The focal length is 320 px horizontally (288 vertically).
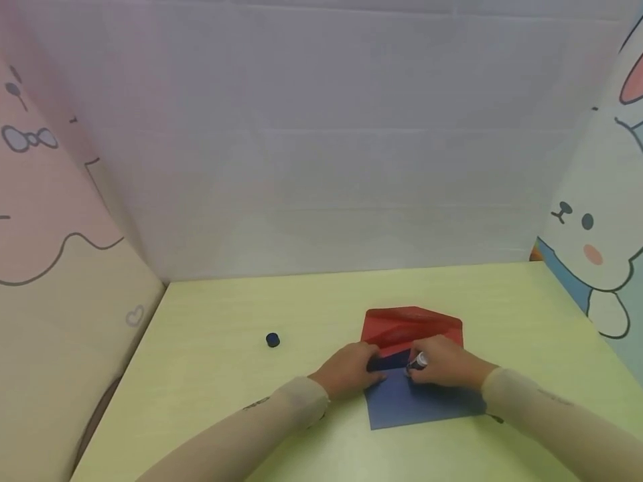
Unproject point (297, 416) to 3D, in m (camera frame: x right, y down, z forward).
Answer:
(-0.033, 0.279, 0.466)

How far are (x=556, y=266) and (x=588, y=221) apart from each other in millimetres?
185

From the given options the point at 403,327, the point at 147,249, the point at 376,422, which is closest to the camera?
the point at 376,422

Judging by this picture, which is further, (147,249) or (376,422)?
(147,249)

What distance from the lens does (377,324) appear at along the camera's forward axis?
2.245 feet

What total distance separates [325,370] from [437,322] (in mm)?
280

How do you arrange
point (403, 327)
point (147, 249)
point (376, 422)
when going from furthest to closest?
point (147, 249), point (403, 327), point (376, 422)

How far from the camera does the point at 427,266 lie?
2.696 ft

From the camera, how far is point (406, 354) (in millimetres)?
601

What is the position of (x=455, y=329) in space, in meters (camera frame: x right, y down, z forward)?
(0.289, 0.212, 0.659)

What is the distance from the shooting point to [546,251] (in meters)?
0.76

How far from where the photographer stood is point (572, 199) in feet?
2.16

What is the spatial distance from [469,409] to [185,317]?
608mm

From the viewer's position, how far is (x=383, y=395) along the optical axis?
23.13 inches

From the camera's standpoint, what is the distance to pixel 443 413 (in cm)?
55.0

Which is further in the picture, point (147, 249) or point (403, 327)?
point (147, 249)

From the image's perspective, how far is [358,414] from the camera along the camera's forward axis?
0.57m

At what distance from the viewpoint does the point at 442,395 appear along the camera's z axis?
572 millimetres

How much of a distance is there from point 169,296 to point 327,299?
37.6cm

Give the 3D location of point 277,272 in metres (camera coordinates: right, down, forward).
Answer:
(-0.104, 0.084, 0.790)

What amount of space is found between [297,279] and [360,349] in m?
0.26

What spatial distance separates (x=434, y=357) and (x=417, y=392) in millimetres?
99
